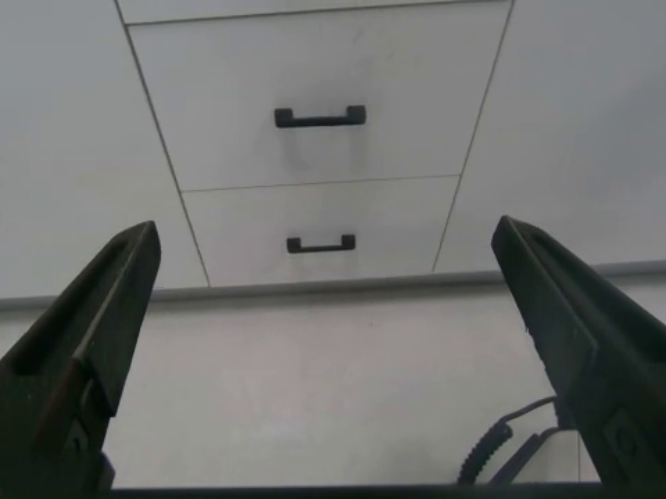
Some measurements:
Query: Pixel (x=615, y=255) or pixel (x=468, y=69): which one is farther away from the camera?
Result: pixel (x=615, y=255)
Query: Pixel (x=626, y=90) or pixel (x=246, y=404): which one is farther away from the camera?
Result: pixel (x=246, y=404)
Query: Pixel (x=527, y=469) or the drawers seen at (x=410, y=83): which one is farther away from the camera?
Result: pixel (x=527, y=469)
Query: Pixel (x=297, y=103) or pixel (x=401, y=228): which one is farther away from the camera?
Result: pixel (x=401, y=228)
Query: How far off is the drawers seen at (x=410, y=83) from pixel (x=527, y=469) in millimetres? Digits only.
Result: 578
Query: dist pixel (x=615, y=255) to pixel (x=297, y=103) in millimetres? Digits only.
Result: 637
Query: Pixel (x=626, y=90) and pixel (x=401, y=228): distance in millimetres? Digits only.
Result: 315
